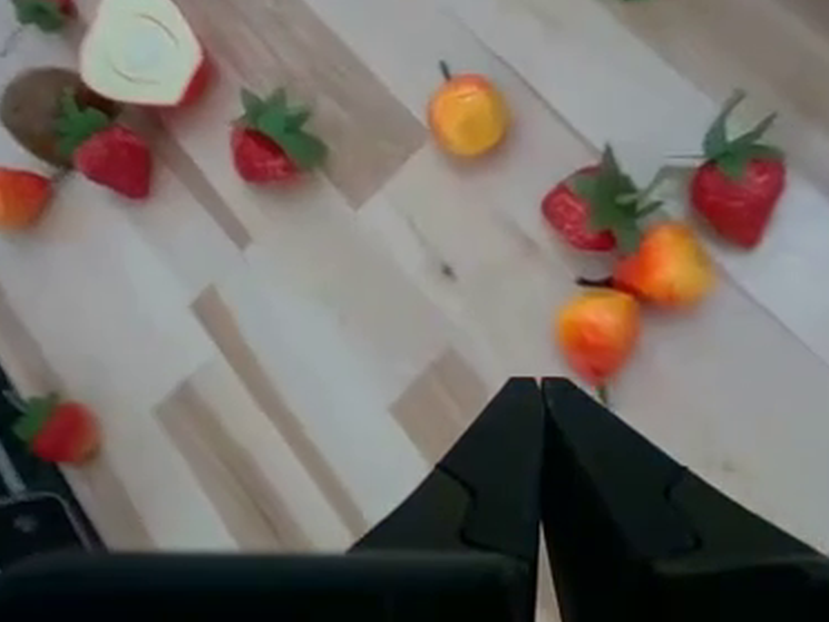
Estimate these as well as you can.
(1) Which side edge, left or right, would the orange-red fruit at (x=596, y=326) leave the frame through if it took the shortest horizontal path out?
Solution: Right.
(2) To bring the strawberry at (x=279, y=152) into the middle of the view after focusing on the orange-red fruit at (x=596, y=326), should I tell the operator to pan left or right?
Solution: Left.
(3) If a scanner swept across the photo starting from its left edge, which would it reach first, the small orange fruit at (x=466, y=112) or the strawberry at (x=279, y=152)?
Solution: The strawberry.
